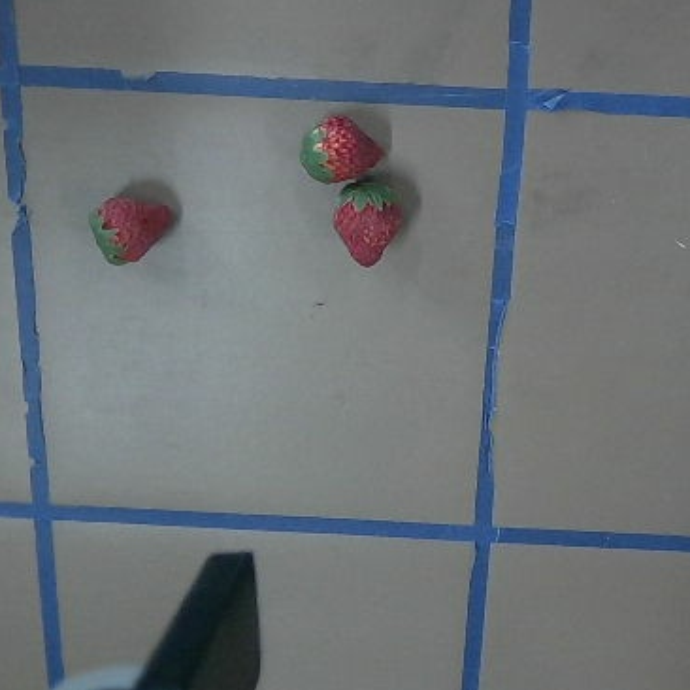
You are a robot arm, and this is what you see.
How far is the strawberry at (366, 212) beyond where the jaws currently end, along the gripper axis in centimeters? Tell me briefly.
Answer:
25.1 centimeters.
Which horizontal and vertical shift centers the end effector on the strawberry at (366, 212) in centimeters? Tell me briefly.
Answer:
Adjust 5.4 centimeters to the left and 5.1 centimeters up.
